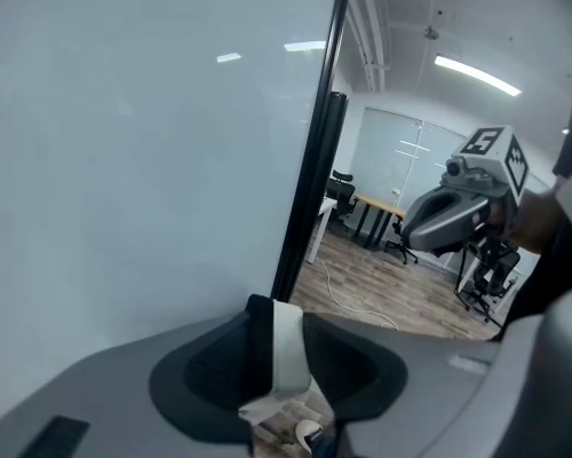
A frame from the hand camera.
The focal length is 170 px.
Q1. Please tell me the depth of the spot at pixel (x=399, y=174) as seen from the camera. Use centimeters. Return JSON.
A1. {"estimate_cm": 260.8}

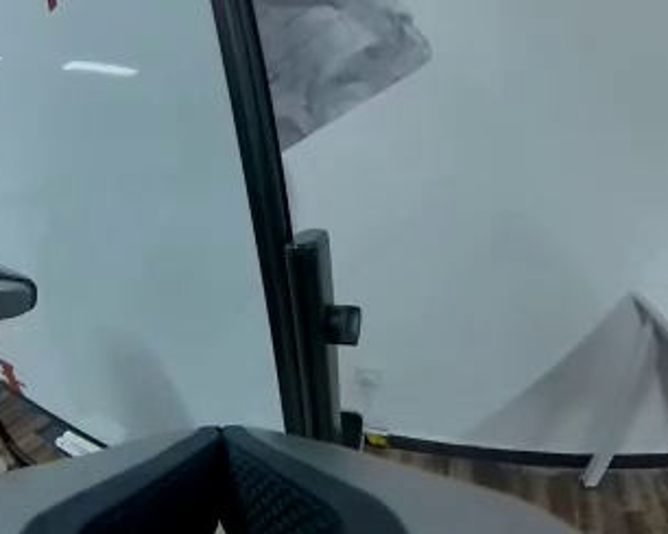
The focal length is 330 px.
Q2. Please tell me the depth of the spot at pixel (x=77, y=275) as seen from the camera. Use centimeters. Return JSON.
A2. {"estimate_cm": 25.7}

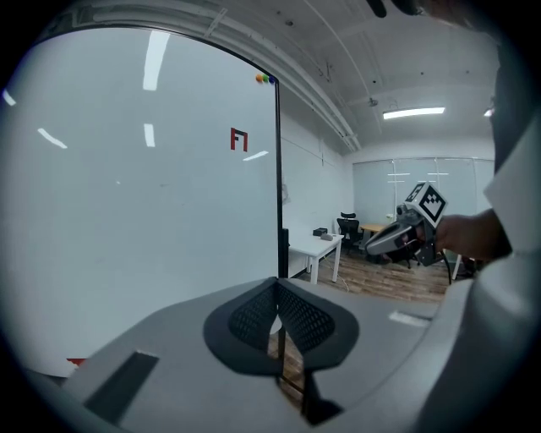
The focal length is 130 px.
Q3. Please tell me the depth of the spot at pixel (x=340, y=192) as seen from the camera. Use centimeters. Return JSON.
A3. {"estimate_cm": 300.1}

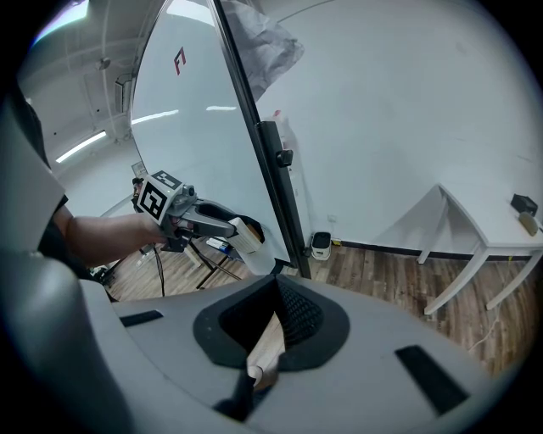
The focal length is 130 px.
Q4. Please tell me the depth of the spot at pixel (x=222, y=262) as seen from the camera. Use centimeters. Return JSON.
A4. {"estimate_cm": 156.9}

